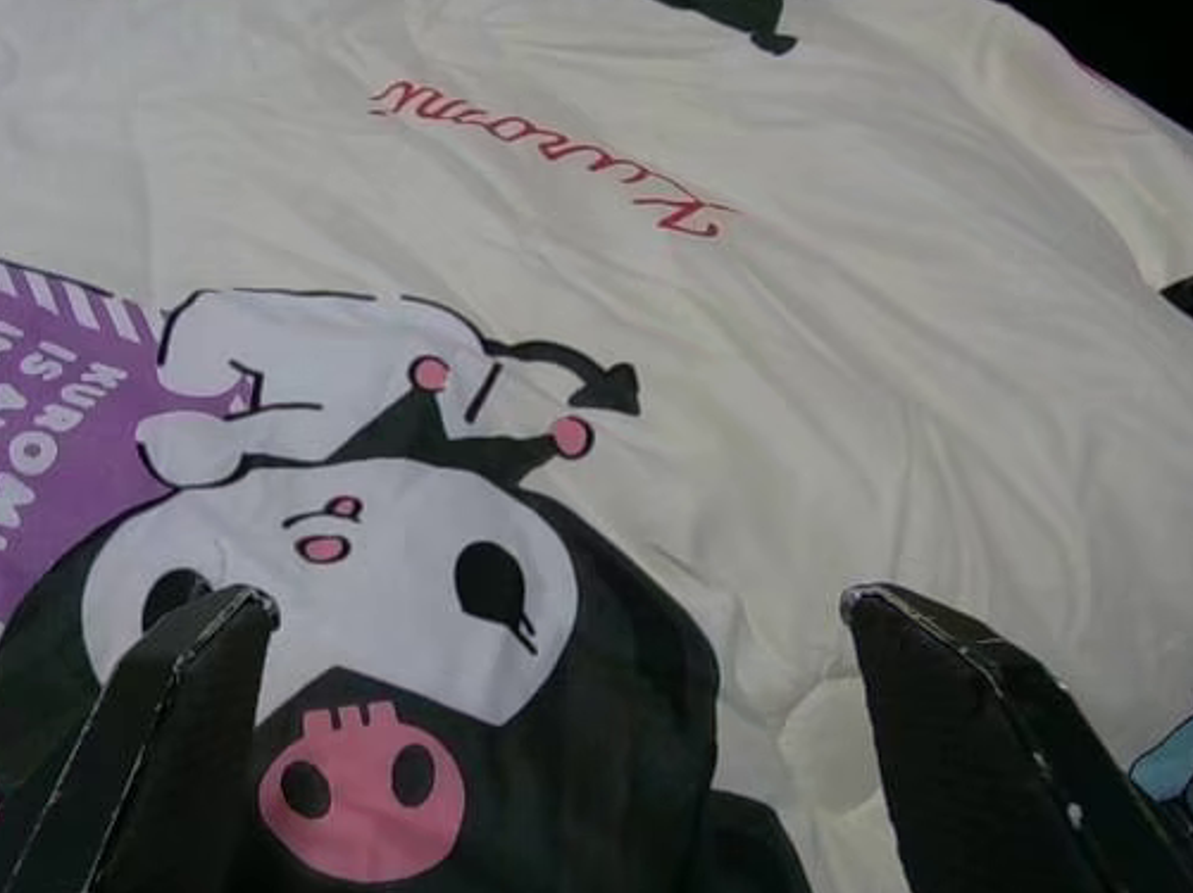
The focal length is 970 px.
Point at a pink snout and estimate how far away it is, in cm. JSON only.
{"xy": [363, 796], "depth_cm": 18.1}
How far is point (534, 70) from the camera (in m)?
0.380
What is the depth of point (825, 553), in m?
0.242
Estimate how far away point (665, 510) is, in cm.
23.8
